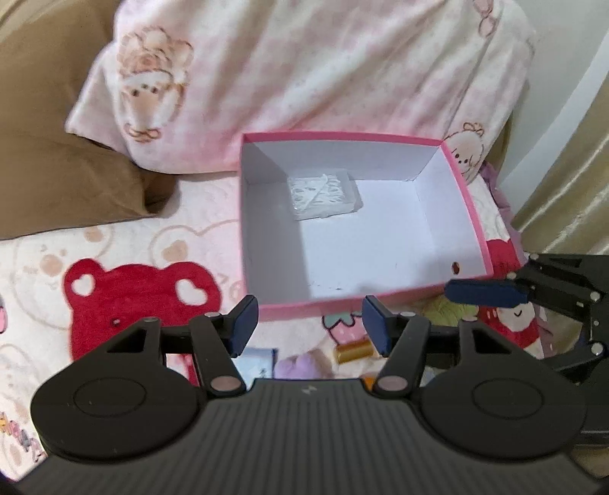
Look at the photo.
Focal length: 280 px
Does the photo show a pink bear-print blanket?
Answer: yes
So how far away from us is the surface at <289, 14> in this picture?
Answer: From the viewpoint of this photo, the surface at <289, 14> is 24.1 centimetres away.
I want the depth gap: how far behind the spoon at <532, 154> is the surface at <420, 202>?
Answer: There isn't a spoon in this view.
Is the surface at <394, 152> or is the surface at <97, 167> the farther one from the camera?
Answer: Of the two, the surface at <394, 152> and the surface at <97, 167>, the farther is the surface at <394, 152>.
Which of the surface at <263, 190> and the small gold cylinder is at the greater distance from the camera?
Answer: Comparing the surface at <263, 190> with the small gold cylinder, the object at greater depth is the surface at <263, 190>.
Locate the open pink cardboard box and estimate the distance from the camera (cm).
Answer: <470, 207>, 32.5 centimetres
